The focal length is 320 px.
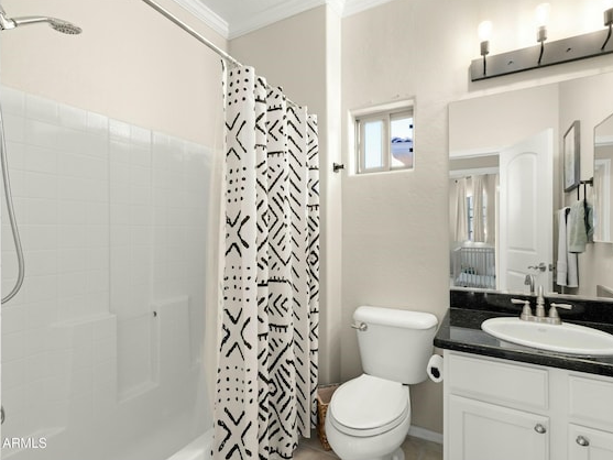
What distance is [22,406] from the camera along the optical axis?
1.41m

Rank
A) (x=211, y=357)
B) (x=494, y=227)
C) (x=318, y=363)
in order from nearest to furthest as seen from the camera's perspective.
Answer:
(x=211, y=357) < (x=494, y=227) < (x=318, y=363)

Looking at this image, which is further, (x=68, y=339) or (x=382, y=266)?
(x=382, y=266)

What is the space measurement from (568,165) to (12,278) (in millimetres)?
2547

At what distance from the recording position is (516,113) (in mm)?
1634

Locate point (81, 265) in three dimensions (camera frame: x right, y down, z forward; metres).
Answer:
(-1.10, 0.18, 1.63)

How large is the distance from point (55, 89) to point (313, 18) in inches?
59.5

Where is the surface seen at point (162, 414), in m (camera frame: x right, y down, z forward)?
(-0.83, 1.07, 1.91)

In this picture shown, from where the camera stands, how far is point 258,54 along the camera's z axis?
235cm

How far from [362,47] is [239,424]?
2.23 meters

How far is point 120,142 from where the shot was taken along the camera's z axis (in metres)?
1.78

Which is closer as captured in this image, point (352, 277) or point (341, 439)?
point (341, 439)

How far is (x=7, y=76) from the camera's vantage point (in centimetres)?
139

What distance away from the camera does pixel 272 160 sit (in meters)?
1.59

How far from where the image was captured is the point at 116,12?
1.75 meters

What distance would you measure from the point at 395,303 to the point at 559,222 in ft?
3.14

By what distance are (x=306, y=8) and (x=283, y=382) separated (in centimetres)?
228

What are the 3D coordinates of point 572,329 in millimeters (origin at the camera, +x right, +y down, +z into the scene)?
(1175, 439, 1371)

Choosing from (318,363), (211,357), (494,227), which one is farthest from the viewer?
(318,363)

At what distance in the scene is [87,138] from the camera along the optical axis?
1.65m

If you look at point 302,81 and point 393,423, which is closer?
point 393,423

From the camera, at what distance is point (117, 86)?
69.4 inches

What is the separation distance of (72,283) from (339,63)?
79.4 inches
